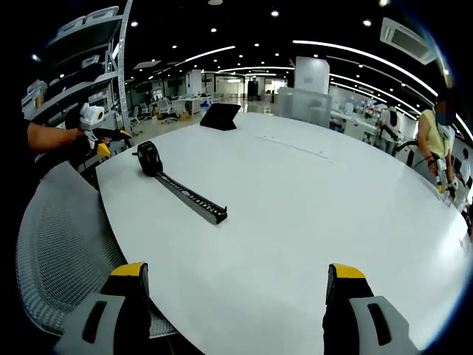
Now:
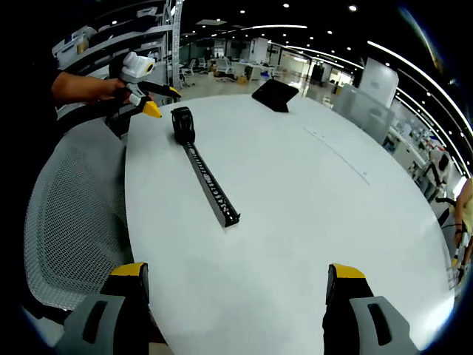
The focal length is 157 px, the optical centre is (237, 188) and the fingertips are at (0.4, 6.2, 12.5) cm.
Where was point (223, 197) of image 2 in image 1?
[206, 202]
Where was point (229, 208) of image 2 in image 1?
[215, 208]
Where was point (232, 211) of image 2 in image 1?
[218, 208]
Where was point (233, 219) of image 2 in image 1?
[221, 215]
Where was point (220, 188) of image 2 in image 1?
[201, 196]
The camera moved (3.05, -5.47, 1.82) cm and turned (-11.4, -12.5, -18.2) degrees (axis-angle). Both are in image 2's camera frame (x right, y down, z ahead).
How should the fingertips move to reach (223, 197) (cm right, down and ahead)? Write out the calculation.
Match in image 1: (206, 202)
Lens distortion: small
Without the rotation = (206, 202) rotated by (11.4, 12.5, 18.2) degrees = (242, 166)
Parallax in y = 166 - 197 = -31 px
Pixels from centre = 166 - 188 = -22 px
Depth = (focal length * move down - pixels from centre * move ahead) / parallax = (157 * (-5.47) - (-22) * 1.82) / (-31) = (-858.79 - (-40.04)) / (-31) = -818.75 / (-31) = 26.4 cm
Right of the camera = (x - centre x) * depth / focal length = (223 - 237) * 26.4 / 157 = -2.4 cm
Down from the camera = (y - centre y) * depth / focal length = (197 - 188) * 26.4 / 157 = 1.5 cm
From the fingertips = (right, down, depth) - fingertips = (-2.4, 1.5, 26.4) - (0.4, 6.2, 12.5) = (-2.8, -4.7, 13.9) cm
If I closed now, would that point be between the fingertips? no
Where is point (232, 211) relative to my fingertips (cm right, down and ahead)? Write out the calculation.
Match in image 1: (218, 208)
Lens distortion: small
Without the rotation = (218, 208) rotated by (11.4, 12.5, 18.2) degrees = (252, 176)
Parallax in y = 176 - 211 = -35 px
Pixels from centre = 176 - 188 = -12 px
Depth = (focal length * move down - pixels from centre * move ahead) / parallax = (157 * (-5.47) - (-12) * 1.82) / (-35) = (-858.79 - (-21.84)) / (-35) = -836.95 / (-35) = 23.9 cm
Right of the camera = (x - centre x) * depth / focal length = (232 - 237) * 23.9 / 157 = -0.8 cm
Down from the camera = (y - centre y) * depth / focal length = (211 - 188) * 23.9 / 157 = 3.5 cm
From the fingertips = (right, down, depth) - fingertips = (-0.8, 3.5, 23.9) - (0.4, 6.2, 12.5) = (-1.2, -2.7, 11.4) cm
If I closed now, would that point be between the fingertips? no
